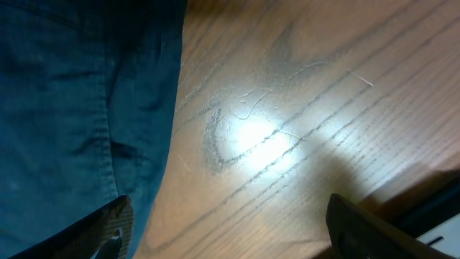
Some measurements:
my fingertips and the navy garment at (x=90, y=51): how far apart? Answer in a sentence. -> The Euclidean distance from the gripper fingertips to the navy garment is 152 mm.
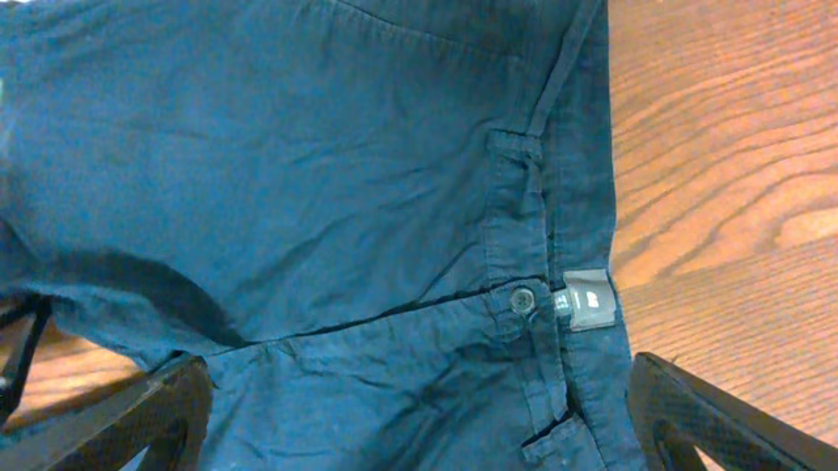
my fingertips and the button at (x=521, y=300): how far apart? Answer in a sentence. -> The Euclidean distance from the gripper fingertips to the button at (x=521, y=300) is 216 mm.
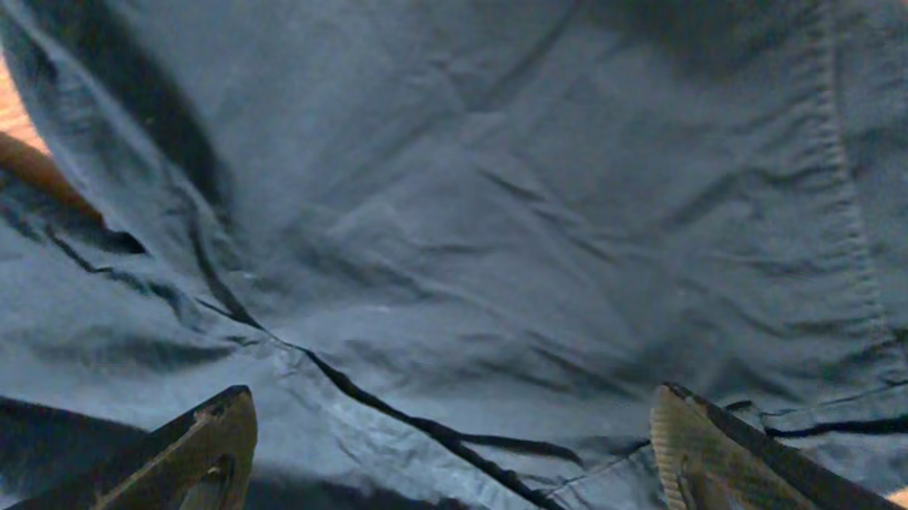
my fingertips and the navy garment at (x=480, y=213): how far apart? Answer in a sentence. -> The Euclidean distance from the gripper fingertips to the navy garment is 127 mm.
